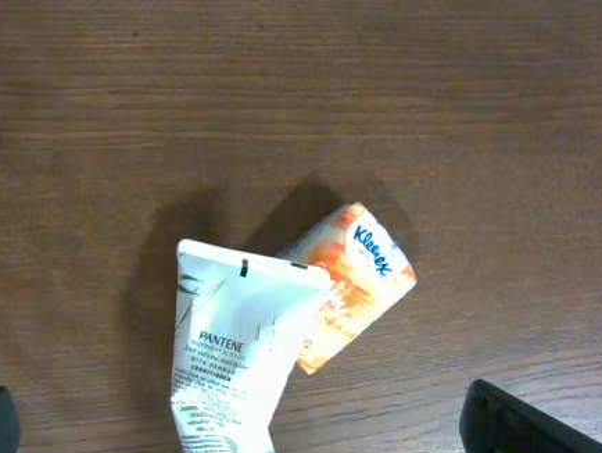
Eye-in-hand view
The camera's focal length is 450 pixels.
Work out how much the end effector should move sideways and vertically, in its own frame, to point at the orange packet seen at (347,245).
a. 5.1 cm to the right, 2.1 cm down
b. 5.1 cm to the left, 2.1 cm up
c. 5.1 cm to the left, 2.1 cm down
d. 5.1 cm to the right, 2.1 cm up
a. 5.1 cm to the right, 2.1 cm down
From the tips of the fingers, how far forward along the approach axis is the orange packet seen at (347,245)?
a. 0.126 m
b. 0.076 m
a. 0.126 m
